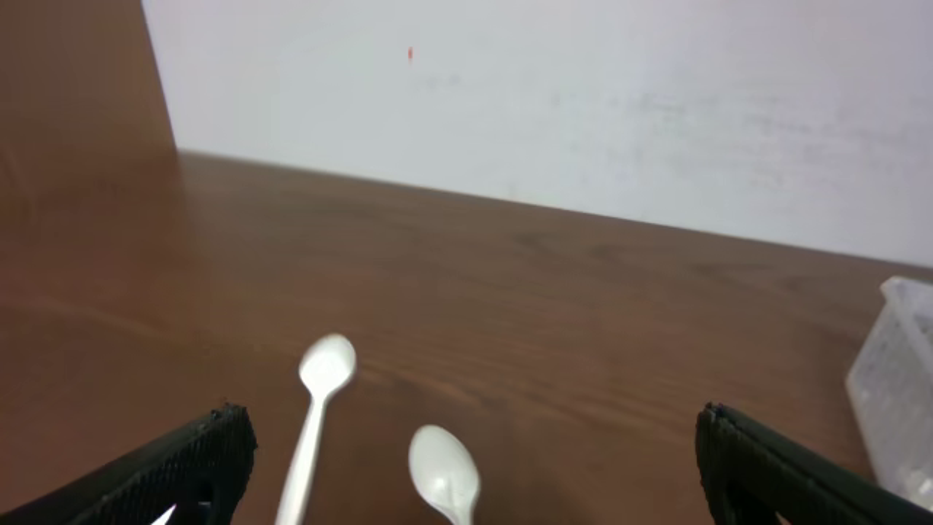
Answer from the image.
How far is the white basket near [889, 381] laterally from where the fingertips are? 28.5 centimetres to the right.
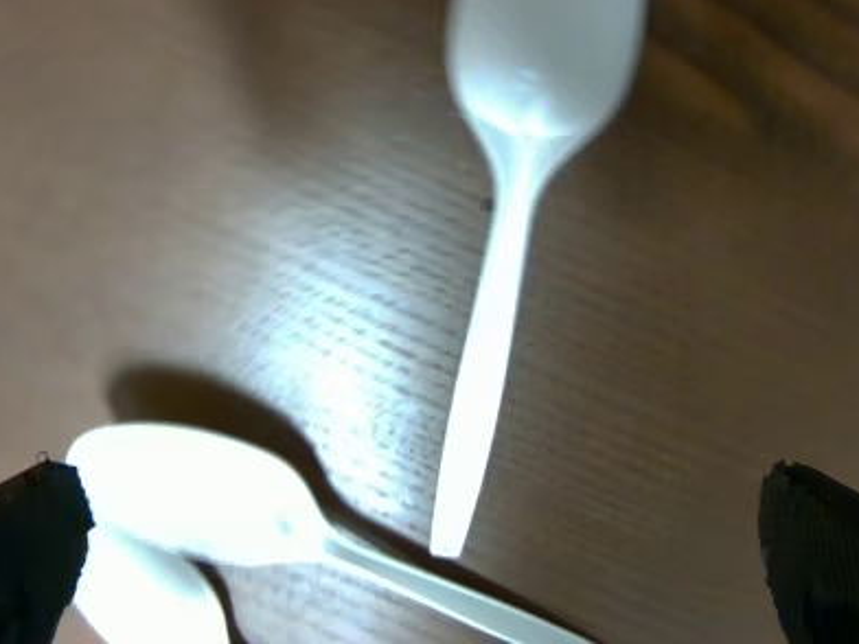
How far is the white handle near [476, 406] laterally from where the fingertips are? 1.6 centimetres to the right.
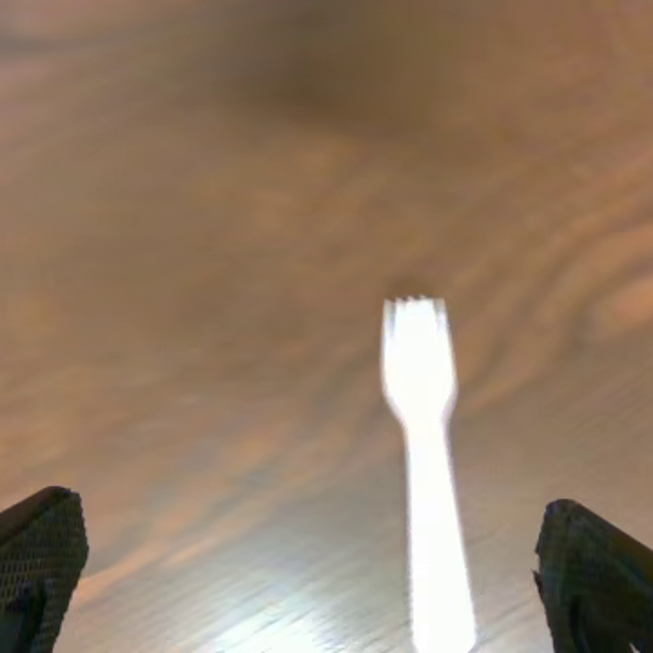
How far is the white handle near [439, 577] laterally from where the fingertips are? 5.8 centimetres to the right.
